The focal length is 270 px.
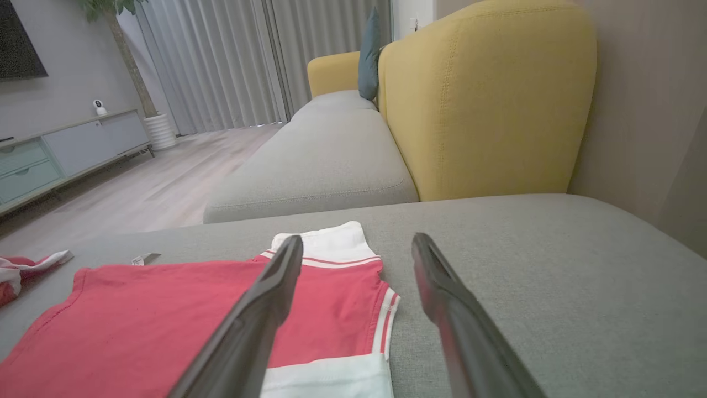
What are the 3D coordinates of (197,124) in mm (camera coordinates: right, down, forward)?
(-2156, -1343, 3710)

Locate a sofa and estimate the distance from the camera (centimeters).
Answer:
(485, 110), 49.7 centimeters

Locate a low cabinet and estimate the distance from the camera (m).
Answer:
[83, 146], 2.074 m

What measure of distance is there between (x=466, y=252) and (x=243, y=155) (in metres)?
2.453

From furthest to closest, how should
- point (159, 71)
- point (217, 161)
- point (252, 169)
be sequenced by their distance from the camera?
point (159, 71) > point (217, 161) > point (252, 169)

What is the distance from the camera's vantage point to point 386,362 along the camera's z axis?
0.218m

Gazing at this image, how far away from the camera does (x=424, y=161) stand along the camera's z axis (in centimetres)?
62.4

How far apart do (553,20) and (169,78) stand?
4.310m

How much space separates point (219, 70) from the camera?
3383mm

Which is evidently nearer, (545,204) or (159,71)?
(545,204)

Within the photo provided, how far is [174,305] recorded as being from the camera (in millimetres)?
316

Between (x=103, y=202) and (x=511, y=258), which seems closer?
(x=511, y=258)

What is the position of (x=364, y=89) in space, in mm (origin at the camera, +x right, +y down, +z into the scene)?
(74, -887, 1826)

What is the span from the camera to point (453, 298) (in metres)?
0.080

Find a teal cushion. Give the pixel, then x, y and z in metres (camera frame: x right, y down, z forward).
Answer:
(369, 56), at (0.098, -1.016, 1.657)

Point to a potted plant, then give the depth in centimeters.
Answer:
[157,130], 296.7 centimeters

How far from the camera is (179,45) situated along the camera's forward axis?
3241mm

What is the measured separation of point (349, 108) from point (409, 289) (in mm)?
1513

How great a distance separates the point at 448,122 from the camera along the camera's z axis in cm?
52.4

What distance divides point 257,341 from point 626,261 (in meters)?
0.410

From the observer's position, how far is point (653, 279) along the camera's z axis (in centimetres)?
27.4
